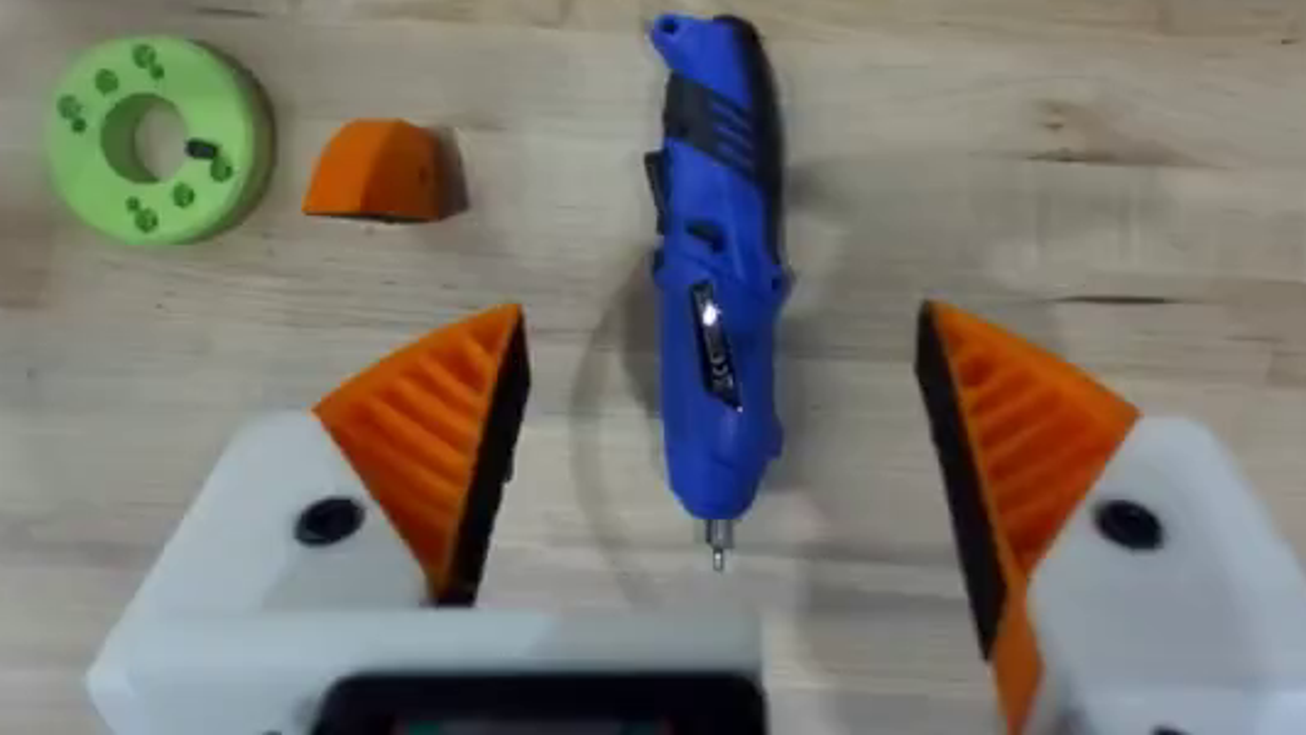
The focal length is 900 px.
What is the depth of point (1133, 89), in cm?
38.4
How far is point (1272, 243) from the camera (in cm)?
38.5
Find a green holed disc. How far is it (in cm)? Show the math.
Pixel: (140, 72)
Endpoints: (47, 140), (270, 140)
Apparent size = 270 − 47 = 223 px
Actual size ≈ 9.1 cm
Distance from the camera = focal length × actual size / apparent size = 900 × 9.1 / 223 = 36.7 cm
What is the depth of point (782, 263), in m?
0.39
